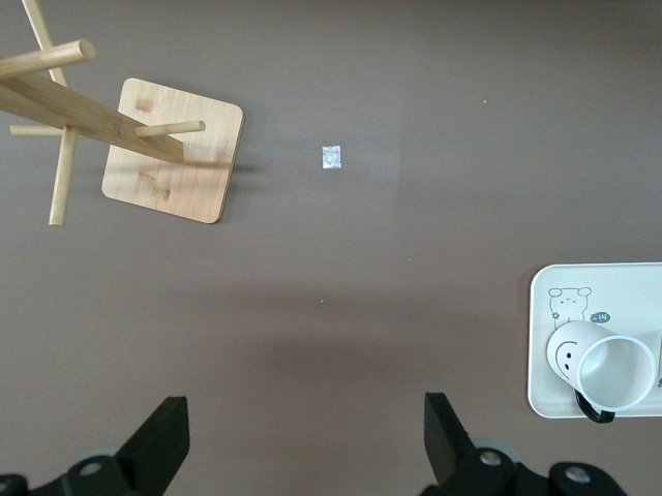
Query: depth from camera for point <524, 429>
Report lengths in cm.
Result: It's about 57.1 cm away.
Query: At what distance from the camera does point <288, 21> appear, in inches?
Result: The depth is 20.6 in.
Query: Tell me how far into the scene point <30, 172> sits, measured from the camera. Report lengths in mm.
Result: About 542 mm.
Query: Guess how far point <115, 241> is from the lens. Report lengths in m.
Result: Its depth is about 0.549 m.
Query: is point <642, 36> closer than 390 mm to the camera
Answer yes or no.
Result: No.
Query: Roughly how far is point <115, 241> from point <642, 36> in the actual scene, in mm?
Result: 756 mm or so.
